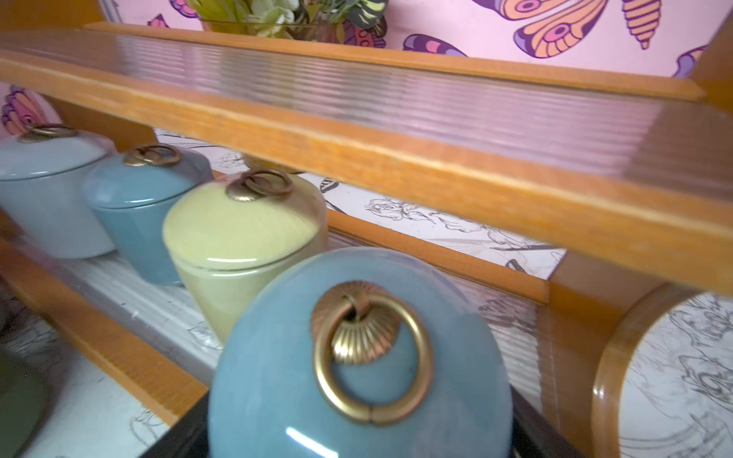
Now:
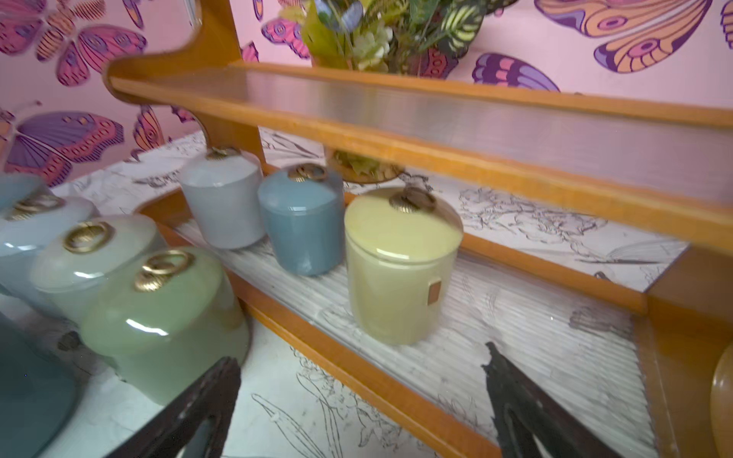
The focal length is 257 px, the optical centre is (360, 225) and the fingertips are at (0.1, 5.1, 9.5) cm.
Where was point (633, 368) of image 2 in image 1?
[532, 366]
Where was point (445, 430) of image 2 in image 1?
out of view
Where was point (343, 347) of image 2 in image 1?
[192, 378]
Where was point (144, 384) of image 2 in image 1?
out of view
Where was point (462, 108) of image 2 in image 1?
[336, 72]
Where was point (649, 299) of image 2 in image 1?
[551, 287]
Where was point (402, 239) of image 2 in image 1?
[229, 237]
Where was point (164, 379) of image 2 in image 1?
out of view
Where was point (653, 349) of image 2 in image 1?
[550, 343]
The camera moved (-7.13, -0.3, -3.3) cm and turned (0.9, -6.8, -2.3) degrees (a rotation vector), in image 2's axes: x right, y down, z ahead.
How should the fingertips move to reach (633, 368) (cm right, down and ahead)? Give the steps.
Same point in image 1: (532, 366)
Lens distortion: small
Corrected for the turn = (532, 366) rotated by (-0.9, 6.8, 2.3) degrees = (575, 393)
Parallax in x = 575 - 633 = -58 px
Pixels from centre = 575 - 360 = 215 px
Depth = (focal length * move right - pixels from centre * move ahead) / parallax = (257 * (-7.13) - 215 * (-3.3)) / (-58) = (-1832.41 - (-709.5)) / (-58) = -1122.91 / (-58) = 19.4 cm
Right of the camera ≈ 20.6 cm
Down from the camera ≈ 10.1 cm
Offset = (right, down, depth) - fingertips = (20.6, 10.1, 19.4) - (0.1, 5.1, 9.5) = (20.5, 5.0, 9.9) cm
Between the fingers? no
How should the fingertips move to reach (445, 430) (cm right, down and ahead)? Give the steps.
Same point in image 1: out of view, so can't triangulate
Depth by eye ≈ 15.4 cm
Right of the camera ≈ 5.1 cm
Down from the camera ≈ 11.5 cm
Offset = (right, down, depth) - fingertips = (5.1, 11.5, 15.4) - (0.1, 5.1, 9.5) = (5.0, 6.4, 5.9) cm
Between the fingers? no
